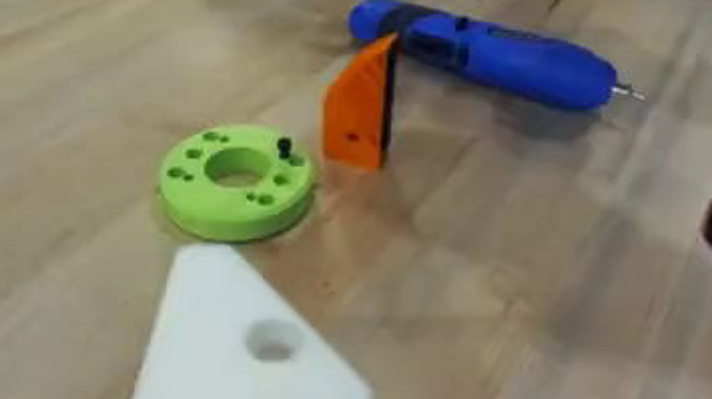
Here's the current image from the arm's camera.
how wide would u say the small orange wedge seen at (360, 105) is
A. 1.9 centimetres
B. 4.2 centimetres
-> B.
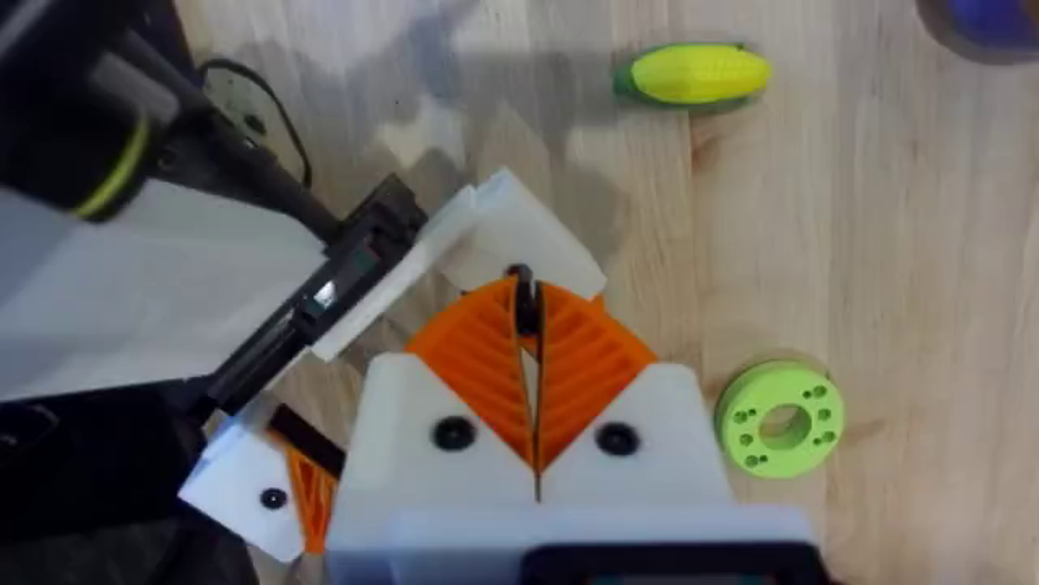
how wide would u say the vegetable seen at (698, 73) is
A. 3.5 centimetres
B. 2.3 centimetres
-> A.
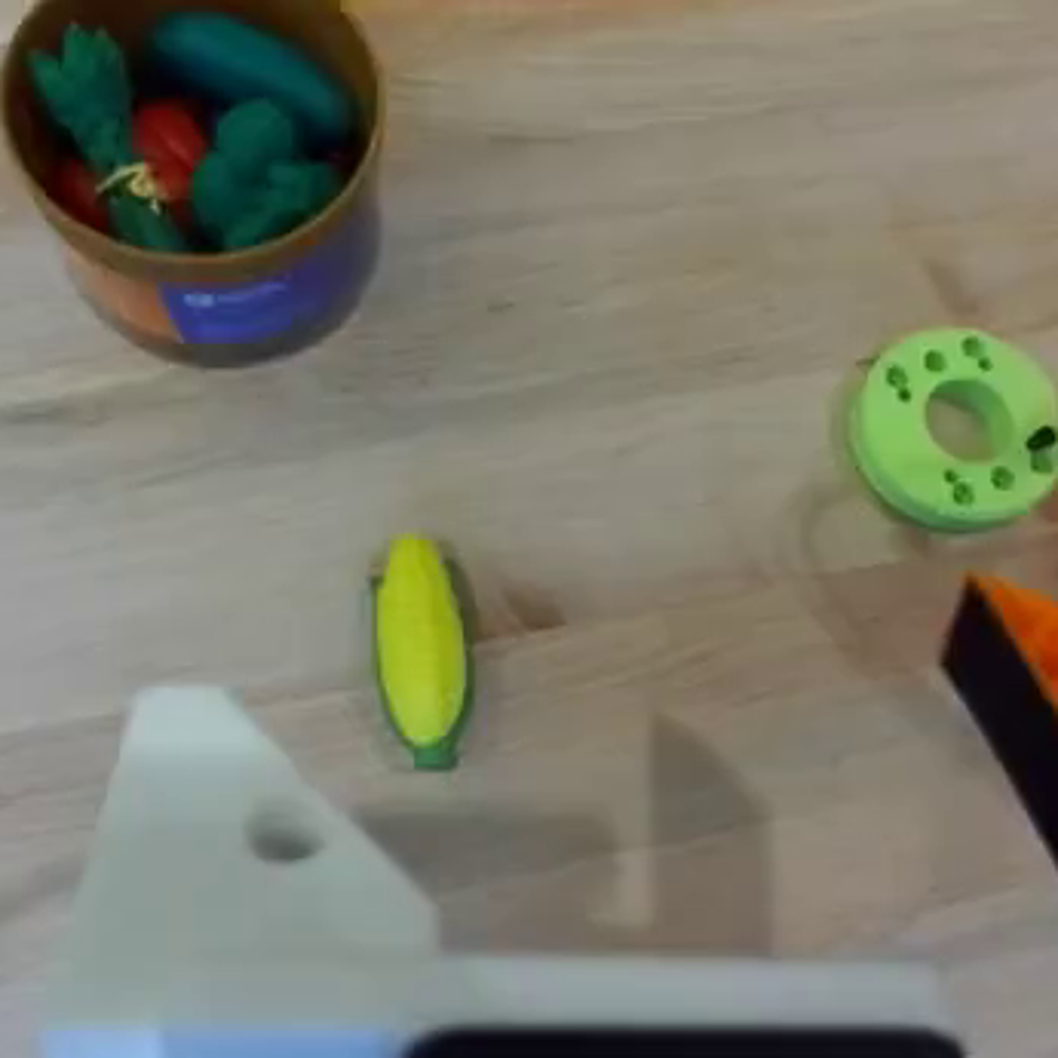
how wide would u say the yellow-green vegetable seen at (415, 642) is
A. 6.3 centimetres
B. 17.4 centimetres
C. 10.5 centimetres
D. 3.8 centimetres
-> D.
